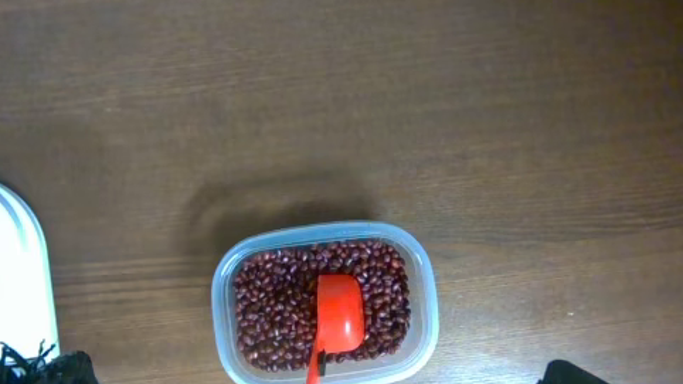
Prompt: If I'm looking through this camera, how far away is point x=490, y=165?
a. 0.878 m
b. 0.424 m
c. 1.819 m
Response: b

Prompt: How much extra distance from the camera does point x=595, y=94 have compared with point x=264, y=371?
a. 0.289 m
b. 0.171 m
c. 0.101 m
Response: c

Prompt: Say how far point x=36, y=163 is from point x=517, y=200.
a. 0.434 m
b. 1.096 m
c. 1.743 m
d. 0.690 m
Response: a

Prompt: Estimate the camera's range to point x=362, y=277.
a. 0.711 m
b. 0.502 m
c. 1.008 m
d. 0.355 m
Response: d

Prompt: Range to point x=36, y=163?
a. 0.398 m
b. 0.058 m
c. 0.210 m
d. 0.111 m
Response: a

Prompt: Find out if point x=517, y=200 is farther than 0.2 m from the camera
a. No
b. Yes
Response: b

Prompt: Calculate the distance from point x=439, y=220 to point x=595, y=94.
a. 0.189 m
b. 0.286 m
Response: a

